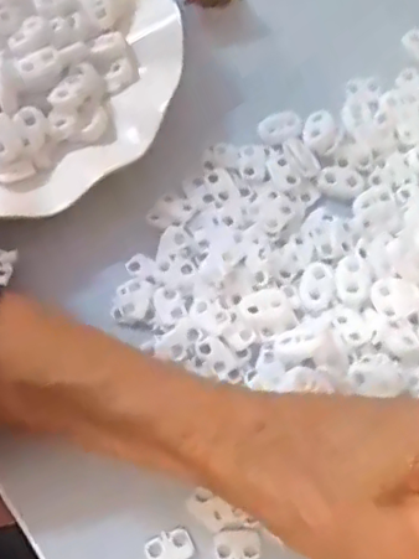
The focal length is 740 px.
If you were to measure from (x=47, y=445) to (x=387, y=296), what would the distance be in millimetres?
157

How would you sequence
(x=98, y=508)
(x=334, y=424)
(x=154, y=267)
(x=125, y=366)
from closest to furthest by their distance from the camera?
(x=334, y=424) → (x=125, y=366) → (x=98, y=508) → (x=154, y=267)

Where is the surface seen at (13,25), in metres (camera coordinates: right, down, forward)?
(-0.090, -0.116, 0.344)

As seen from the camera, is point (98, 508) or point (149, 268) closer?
point (98, 508)

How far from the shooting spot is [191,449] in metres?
0.242

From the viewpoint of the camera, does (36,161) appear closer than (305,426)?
No

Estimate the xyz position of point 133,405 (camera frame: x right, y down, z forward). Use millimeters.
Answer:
(-26, 43, 248)

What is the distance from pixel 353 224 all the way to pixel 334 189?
0.022 m

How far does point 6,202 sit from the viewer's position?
1.043 ft

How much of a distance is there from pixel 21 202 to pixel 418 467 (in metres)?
0.199

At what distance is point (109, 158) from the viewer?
0.333 meters

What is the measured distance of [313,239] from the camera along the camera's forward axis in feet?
1.108

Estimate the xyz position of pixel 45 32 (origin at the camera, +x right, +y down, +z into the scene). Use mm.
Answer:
(-76, -114, 348)

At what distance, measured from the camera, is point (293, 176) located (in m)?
0.351

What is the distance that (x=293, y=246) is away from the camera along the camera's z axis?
335mm

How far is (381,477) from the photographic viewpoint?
0.214m

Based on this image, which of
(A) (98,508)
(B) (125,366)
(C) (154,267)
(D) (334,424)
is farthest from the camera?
(C) (154,267)

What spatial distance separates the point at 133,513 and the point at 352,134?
20.3 cm

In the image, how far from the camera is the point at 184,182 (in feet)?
1.139

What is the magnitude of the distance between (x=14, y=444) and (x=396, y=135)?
0.226 metres

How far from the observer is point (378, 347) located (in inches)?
12.27

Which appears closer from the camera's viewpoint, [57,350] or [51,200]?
[57,350]

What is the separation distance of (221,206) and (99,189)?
0.187 feet
